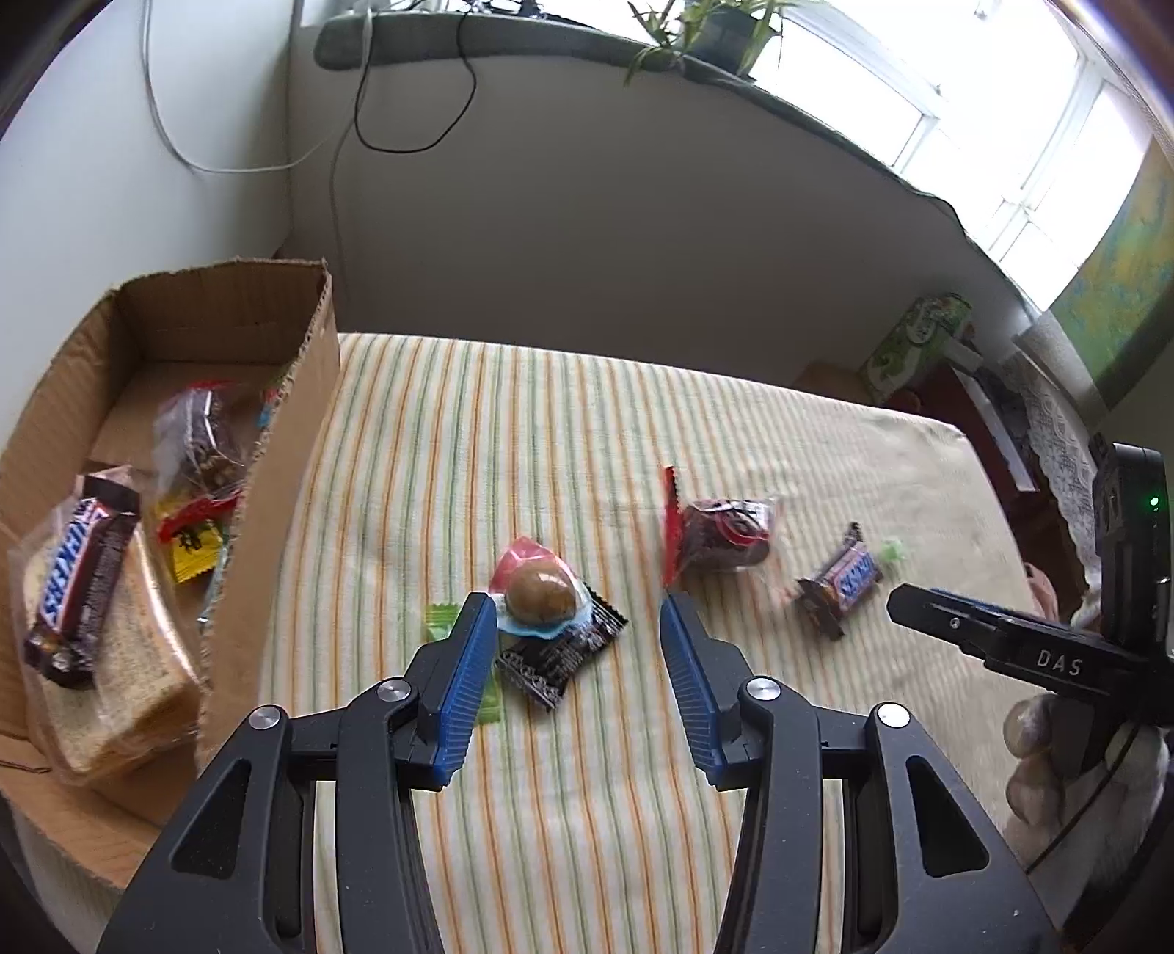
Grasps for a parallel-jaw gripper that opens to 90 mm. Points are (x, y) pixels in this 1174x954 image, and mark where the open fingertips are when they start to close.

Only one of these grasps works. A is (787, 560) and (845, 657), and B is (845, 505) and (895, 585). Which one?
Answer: A

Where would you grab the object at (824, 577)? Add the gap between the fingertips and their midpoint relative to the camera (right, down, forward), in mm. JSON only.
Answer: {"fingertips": [[819, 542], [864, 611]], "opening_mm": 51, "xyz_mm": [151, 50, 221]}

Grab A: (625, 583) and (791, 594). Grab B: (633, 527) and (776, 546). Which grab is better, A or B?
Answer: B

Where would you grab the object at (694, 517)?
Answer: [[645, 465], [758, 595]]

